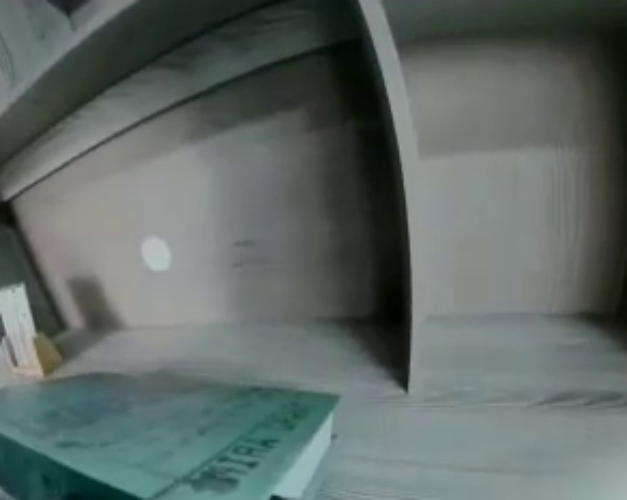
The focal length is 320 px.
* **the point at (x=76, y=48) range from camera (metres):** 0.206
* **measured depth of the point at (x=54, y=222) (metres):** 0.410
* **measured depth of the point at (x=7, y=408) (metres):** 0.095
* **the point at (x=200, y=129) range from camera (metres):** 0.345
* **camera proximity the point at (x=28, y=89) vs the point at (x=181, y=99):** point at (x=28, y=89)
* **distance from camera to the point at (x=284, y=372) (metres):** 0.295
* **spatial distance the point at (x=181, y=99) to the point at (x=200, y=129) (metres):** 0.038
